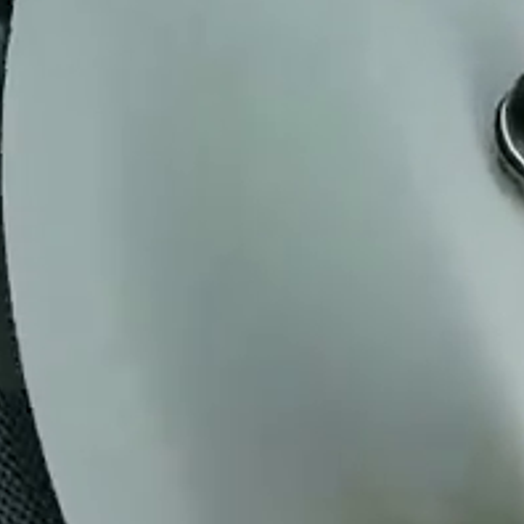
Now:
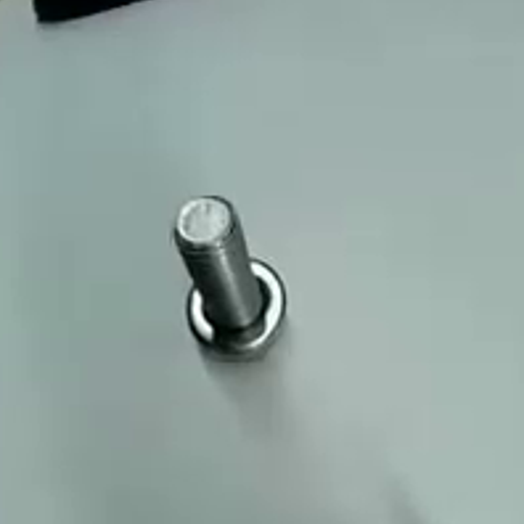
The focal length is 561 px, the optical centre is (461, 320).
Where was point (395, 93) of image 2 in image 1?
out of view
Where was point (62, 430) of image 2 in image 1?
[269, 291]
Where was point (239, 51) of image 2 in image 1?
out of view
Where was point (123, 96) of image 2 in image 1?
out of view
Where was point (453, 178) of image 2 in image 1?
out of view
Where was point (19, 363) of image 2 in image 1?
[199, 196]
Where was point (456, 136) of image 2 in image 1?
out of view
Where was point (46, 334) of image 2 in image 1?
[243, 155]
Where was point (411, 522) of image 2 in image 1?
out of view
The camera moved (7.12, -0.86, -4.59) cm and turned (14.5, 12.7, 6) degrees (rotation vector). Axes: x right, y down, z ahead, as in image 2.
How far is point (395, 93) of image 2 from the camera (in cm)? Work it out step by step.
Same point in image 1: out of view, so can't triangulate
Depth ≈ 26.3 cm
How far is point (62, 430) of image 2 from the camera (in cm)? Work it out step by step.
Same point in image 1: (269, 291)
Lens distortion: too large to triangulate
Depth ≈ 16.6 cm
